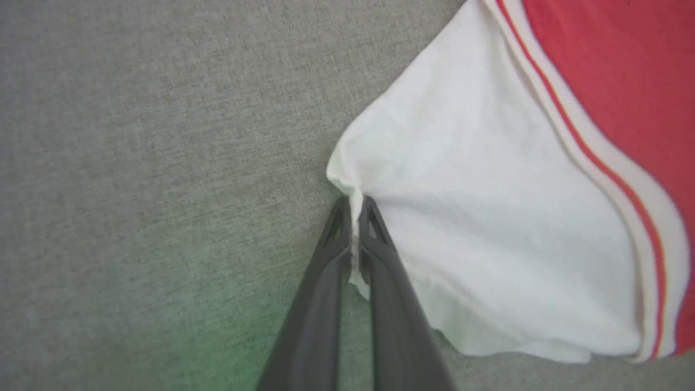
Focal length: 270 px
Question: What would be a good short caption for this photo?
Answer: Gripper pinching a piece of fabric

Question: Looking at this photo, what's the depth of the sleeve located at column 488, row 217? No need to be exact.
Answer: 9 cm.

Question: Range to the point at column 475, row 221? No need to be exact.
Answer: 9 cm.

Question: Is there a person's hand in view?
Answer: No, none is visible.

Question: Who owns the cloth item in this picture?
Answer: The photo can't tell me that.

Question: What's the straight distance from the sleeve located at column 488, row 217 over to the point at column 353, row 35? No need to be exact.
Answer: 8 cm.

